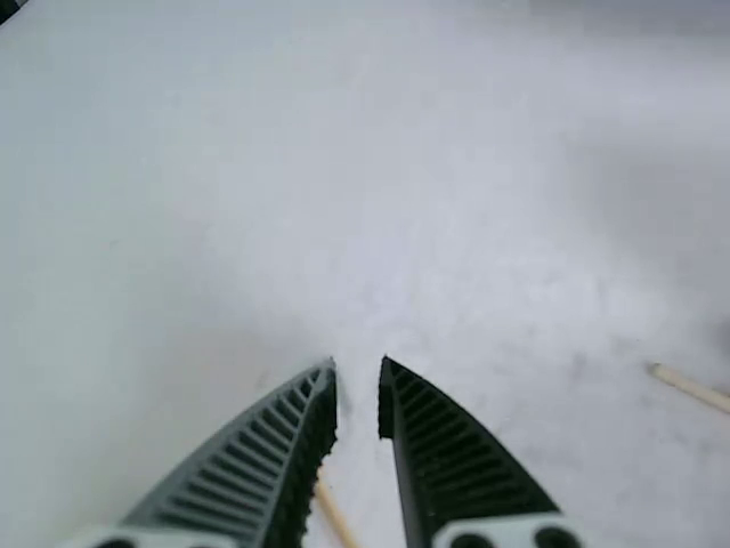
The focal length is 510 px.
Could you estimate how far the point at [47, 403] is from the camera? Report lengths in centimetres. Roughly is fine. Number only.
Answer: 23
So how far away from us is the point at [86, 112] in this picture? Report lengths in centimetres. Roughly is fine. Number only.
Answer: 33
Camera distance of the point at [124, 196]? Report lengths in centimetres. Roughly is fine. Number only.
Answer: 29
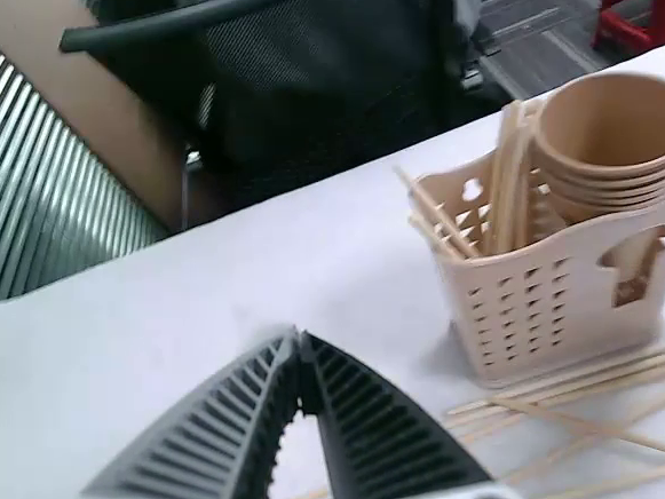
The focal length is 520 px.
Could you estimate how far the point at [563, 73] is from the camera? Report lengths in centimetres. Roughly is fine. Number only.
Answer: 182
So how far away from us is the point at [90, 153] in this picture? Report lengths in centimetres. Roughly is fine. Number only.
Answer: 107
Camera distance of the point at [69, 350]? Report lengths in centimetres. Roughly is fine. Number only.
Answer: 55
